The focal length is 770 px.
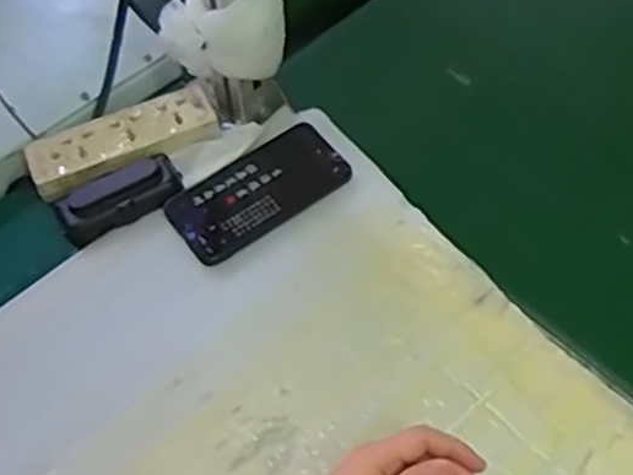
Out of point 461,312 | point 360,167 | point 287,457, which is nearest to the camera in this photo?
point 287,457

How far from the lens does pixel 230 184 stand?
2.186 feet

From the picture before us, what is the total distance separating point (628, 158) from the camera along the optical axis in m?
0.750

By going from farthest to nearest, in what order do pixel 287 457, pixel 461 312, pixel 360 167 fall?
pixel 360 167, pixel 461 312, pixel 287 457

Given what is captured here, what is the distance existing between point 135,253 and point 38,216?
10.5 centimetres

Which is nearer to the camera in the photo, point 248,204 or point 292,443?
point 292,443

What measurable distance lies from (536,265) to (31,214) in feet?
1.616

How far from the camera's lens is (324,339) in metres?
0.596

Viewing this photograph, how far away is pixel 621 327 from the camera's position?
2.584 ft

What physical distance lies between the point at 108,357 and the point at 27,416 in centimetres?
7.2

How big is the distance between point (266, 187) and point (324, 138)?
0.237 ft

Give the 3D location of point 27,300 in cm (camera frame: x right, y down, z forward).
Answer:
(-23.5, 5.1, 62.1)

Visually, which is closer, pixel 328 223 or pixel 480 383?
pixel 480 383

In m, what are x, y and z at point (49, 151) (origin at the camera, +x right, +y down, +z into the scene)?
(-0.237, -0.076, 0.675)

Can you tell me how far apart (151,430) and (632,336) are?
1.632 ft

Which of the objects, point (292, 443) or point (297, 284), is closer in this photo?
point (292, 443)

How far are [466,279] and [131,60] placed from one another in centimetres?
37.9

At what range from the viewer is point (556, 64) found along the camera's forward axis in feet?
2.424

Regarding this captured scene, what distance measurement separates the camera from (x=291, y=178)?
66.8cm

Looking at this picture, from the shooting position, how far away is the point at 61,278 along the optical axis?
24.76 inches

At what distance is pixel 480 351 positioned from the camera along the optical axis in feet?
1.925

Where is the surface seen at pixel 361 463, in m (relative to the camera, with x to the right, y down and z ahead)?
(0.028, 0.140, 0.477)

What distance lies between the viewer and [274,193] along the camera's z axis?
662 mm
